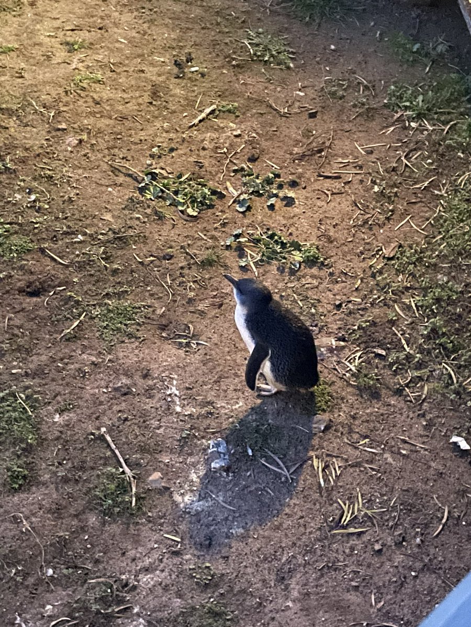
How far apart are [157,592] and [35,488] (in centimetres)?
86

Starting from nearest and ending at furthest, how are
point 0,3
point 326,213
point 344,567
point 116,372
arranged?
point 344,567, point 116,372, point 326,213, point 0,3

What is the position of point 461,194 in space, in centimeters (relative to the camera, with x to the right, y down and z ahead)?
(173, -91, 478)

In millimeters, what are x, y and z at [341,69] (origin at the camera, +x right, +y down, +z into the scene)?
(956, -2208, 5648)

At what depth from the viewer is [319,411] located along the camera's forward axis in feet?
12.0

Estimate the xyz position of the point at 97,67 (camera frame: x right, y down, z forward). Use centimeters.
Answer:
(-123, -219, 556)

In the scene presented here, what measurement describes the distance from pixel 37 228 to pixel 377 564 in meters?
3.14

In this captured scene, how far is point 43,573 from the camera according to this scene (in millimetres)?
3057

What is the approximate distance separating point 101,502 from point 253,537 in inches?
32.1

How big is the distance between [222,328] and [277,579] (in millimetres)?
1576

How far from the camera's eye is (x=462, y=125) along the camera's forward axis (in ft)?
17.1

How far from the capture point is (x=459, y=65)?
5727 millimetres

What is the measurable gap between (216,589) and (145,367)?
1358 mm

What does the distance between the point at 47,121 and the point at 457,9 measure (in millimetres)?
4131

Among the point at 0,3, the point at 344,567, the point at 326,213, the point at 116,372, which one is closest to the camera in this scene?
the point at 344,567

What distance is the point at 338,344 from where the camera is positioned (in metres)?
3.95

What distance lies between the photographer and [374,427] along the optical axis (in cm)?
362

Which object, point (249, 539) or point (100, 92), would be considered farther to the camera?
point (100, 92)

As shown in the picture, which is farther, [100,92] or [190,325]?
[100,92]

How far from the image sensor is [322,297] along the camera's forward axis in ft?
13.8

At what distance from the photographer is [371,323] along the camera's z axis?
4.07 metres

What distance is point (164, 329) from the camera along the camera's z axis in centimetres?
402

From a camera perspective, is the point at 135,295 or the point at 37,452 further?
the point at 135,295
